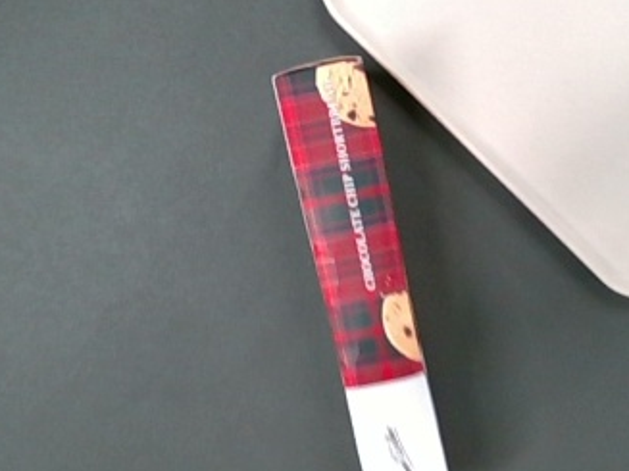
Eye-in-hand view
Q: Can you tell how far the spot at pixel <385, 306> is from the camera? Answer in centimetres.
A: 32.9
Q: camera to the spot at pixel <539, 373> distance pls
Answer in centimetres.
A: 41.4
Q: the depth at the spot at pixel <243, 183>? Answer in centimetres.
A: 41.4
